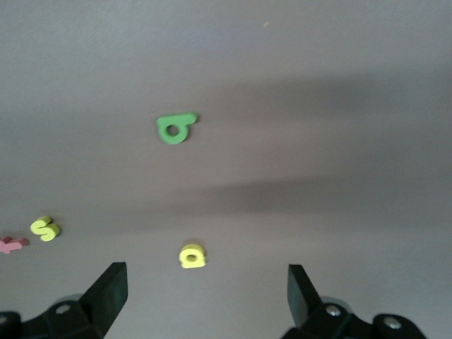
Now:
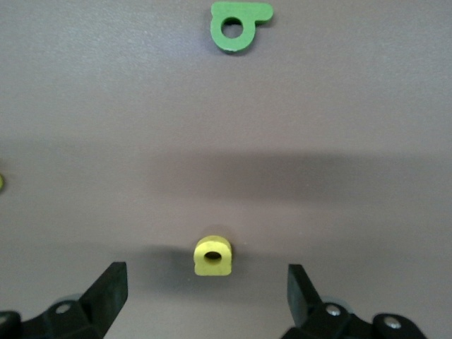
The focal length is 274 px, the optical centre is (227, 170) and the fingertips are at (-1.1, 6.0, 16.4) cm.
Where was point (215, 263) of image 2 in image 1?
[194, 260]
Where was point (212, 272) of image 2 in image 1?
[192, 266]
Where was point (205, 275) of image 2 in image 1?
[188, 267]
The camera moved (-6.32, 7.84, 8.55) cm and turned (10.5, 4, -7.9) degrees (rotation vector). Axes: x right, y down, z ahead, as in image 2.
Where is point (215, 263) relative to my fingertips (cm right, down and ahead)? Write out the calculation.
Match in image 1: (194, 260)
Lens distortion: small
With the camera's turn undone = (194, 260) rotated by (-10.5, -4, 7.9) degrees = (154, 314)
Shift in x = 154 - 215 = -61 px
Pixels from centre = 154 - 227 = -73 px
Depth = (focal length * move right - pixels from centre * move ahead) / shift = (274 * (-6.32) - (-73) * 8.55) / (-61) = (-1731.68 - (-624.15)) / (-61) = -1107.53 / (-61) = 18.2 cm
Right of the camera = (x - centre x) * depth / focal length = (215 - 227) * 18.2 / 274 = -0.8 cm
Down from the camera = (y - centre y) * depth / focal length = (263 - 170) * 18.2 / 274 = 6.2 cm
Offset = (right, down, depth) - fingertips = (-0.8, 6.2, 18.2) - (-1.1, 6.0, 16.4) = (0.3, 0.2, 1.8) cm
If I closed now, would that point be between the fingertips? no
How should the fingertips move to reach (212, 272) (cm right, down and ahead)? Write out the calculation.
Match in image 1: (192, 266)
Lens distortion: small
With the camera's turn undone = (192, 266) rotated by (-10.5, -4, 7.9) degrees = (151, 321)
Shift in x = 151 - 212 = -61 px
Pixels from centre = 151 - 227 = -76 px
Depth = (focal length * move right - pixels from centre * move ahead) / shift = (274 * (-6.32) - (-76) * 8.55) / (-61) = (-1731.68 - (-649.8)) / (-61) = -1081.88 / (-61) = 17.7 cm
Right of the camera = (x - centre x) * depth / focal length = (212 - 227) * 17.7 / 274 = -1.0 cm
Down from the camera = (y - centre y) * depth / focal length = (272 - 170) * 17.7 / 274 = 6.6 cm
Offset = (right, down, depth) - fingertips = (-1.0, 6.6, 17.7) - (-1.1, 6.0, 16.4) = (0.1, 0.6, 1.3) cm
If I closed now, would that point be between the fingertips? maybe
